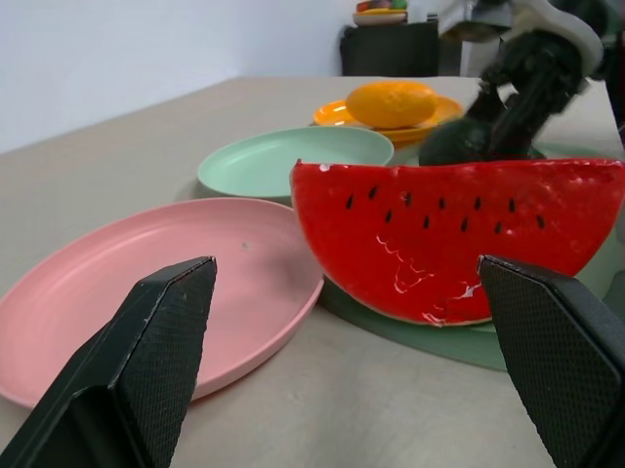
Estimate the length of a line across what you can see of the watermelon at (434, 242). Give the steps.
Real size ≈ 13.9 cm
Edges: (309, 243), (604, 241)
Size in the image = sqrt((604 - 309)^2 + (243 - 241)^2) = 295 px
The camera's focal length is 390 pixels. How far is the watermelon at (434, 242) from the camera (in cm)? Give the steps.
Distance from the camera = focal length * real size / size in the image = 390 * 13.9 / 295 = 18.4 cm
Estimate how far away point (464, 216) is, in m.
0.189
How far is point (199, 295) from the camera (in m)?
0.091
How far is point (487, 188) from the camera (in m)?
0.186
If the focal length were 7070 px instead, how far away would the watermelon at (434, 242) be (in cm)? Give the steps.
Distance from the camera = focal length * real size / size in the image = 7070 * 13.9 / 295 = 333.1 cm
